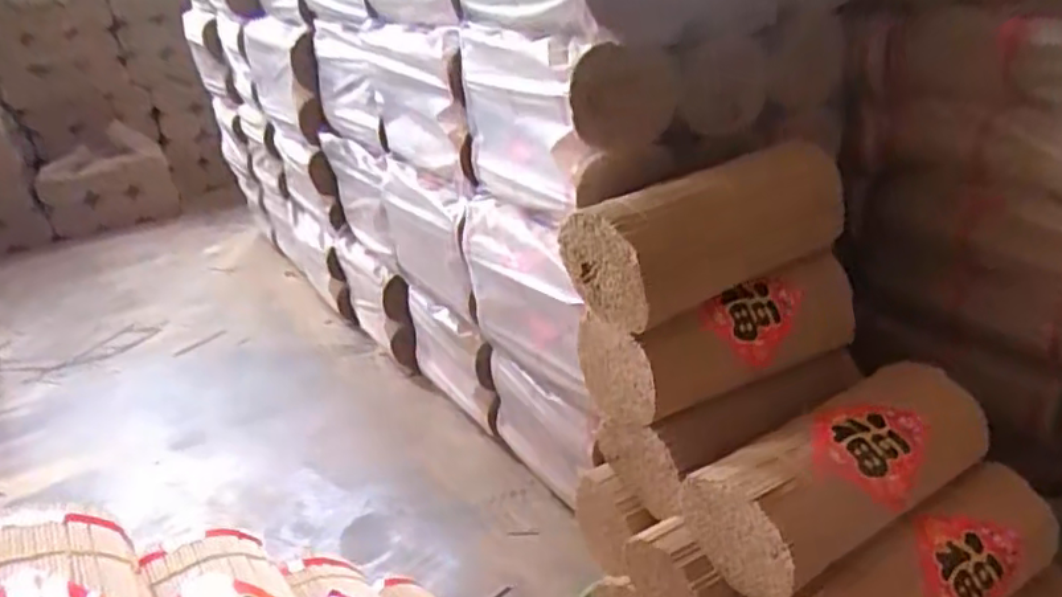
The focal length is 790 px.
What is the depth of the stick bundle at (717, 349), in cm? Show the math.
Opposite edges: (584, 379), (853, 309)
Physical span ~ 33.4 cm
Span in the image = sqrt((853 - 584)**2 + (379 - 309)**2) = 278 px
Depth = focal length * physical span / span in the image = 790 * 33.4 / 278 = 94.9 cm
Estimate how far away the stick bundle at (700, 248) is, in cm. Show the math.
Opposite edges: (572, 281), (843, 191)
Physical span ~ 32.5 cm
Span in the image = sqrt((843 - 572)**2 + (281 - 191)**2) = 286 px
Depth = focal length * physical span / span in the image = 790 * 32.5 / 286 = 89.8 cm
